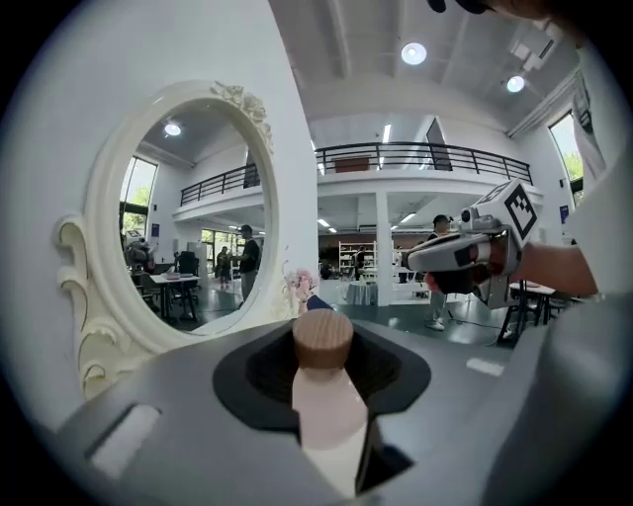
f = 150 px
[request] the spot at pixel [408, 181] or the spot at pixel [336, 132] nearer to camera
[reply] The spot at pixel [408, 181].
[request] What's the z-distance of the round wooden cap from the camera?
[reply] 0.08 meters.
